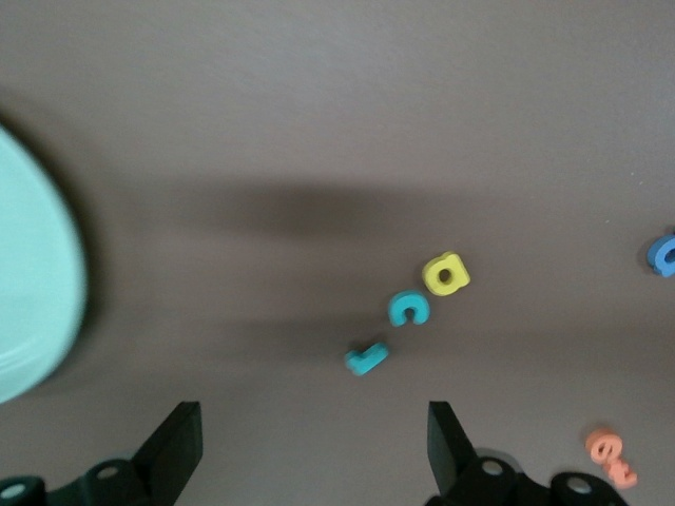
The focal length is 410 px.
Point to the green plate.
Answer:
(32,285)

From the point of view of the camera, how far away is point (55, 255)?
236mm

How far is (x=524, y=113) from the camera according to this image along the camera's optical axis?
9.35 inches

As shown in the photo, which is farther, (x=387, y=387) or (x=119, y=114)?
(x=387, y=387)

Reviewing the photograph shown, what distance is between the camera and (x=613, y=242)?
0.878 feet

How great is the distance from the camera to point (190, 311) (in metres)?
0.260

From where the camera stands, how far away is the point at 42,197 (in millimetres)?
226

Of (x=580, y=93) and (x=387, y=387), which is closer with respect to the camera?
(x=580, y=93)

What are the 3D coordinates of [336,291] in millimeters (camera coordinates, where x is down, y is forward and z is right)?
(22, 264, -2)

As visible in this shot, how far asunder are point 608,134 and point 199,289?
26.7 centimetres

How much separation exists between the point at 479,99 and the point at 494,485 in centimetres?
20.3

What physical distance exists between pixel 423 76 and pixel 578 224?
0.452 feet

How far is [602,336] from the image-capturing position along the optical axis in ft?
0.952

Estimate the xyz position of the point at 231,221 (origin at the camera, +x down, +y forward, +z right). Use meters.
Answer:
(-0.021, 0.244, -0.065)

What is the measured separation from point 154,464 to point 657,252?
0.307 meters

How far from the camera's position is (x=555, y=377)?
0.298m

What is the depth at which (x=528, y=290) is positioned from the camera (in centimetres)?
27.4

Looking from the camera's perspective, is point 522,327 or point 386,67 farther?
point 522,327
